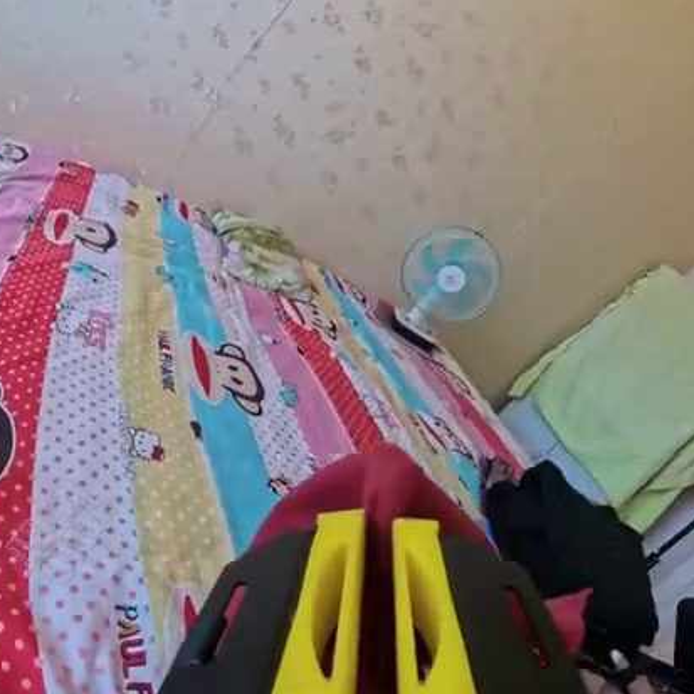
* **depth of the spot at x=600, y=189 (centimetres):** 210.0
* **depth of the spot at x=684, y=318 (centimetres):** 222.6
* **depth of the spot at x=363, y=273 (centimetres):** 201.0
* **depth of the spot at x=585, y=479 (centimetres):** 214.0
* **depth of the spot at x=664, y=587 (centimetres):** 200.1
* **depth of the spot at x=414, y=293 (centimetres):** 190.8
